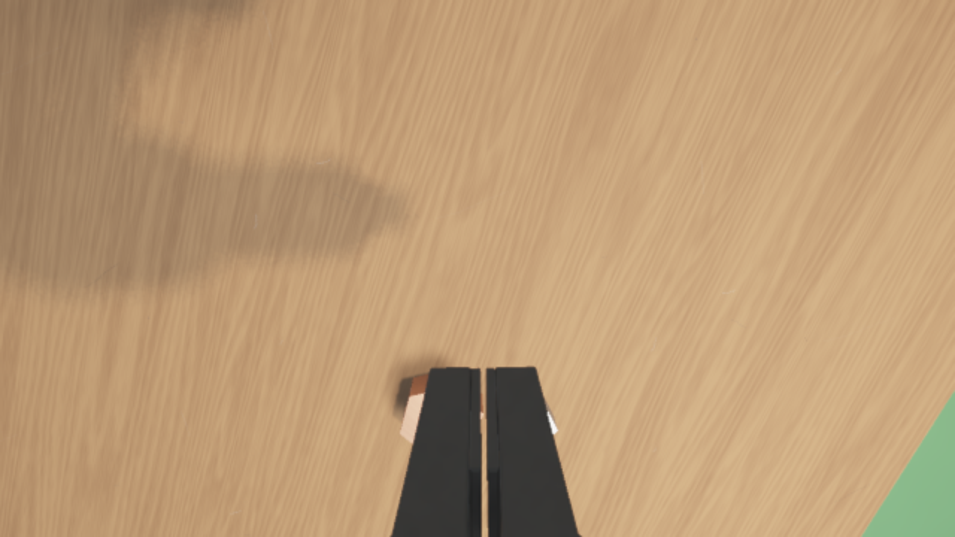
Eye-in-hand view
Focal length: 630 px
How far ahead along the tool axis is the spot at (x=755, y=437) from the TCP?
(A) 176 mm
(B) 277 mm

A

What's the distance from the claw tips to the spot at (x=742, y=237)?
(A) 328 mm
(B) 222 mm

B

How distant is the spot at (x=357, y=173) from the gripper fingertips?
(A) 190 mm
(B) 100 mm

A

